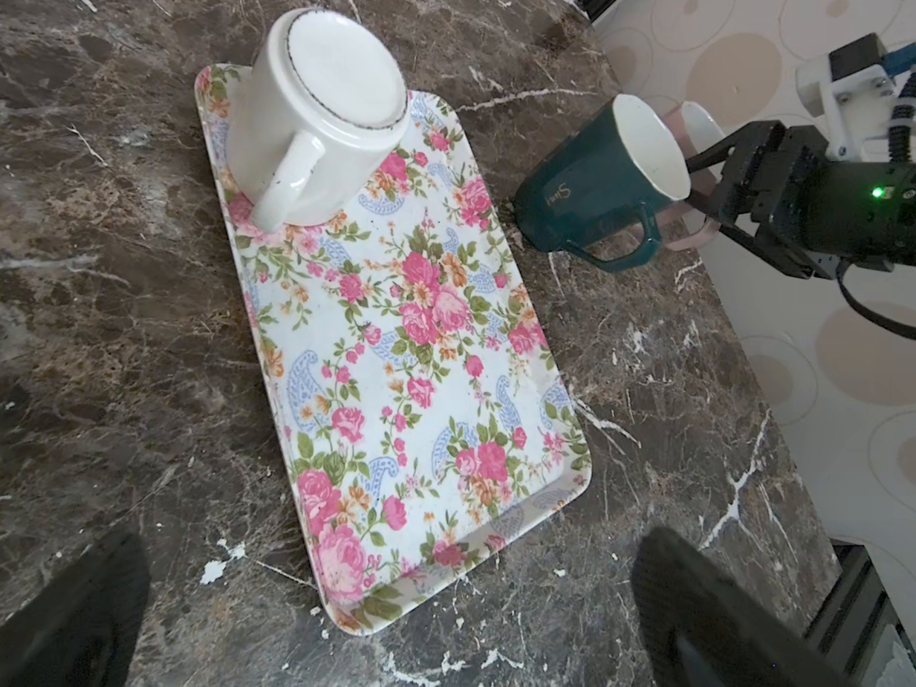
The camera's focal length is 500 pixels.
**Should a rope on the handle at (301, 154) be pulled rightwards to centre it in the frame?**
Yes

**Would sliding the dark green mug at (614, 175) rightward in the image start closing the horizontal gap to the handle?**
No

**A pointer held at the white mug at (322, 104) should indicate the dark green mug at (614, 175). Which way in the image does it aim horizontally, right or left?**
Right

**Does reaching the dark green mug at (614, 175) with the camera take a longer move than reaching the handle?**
Yes

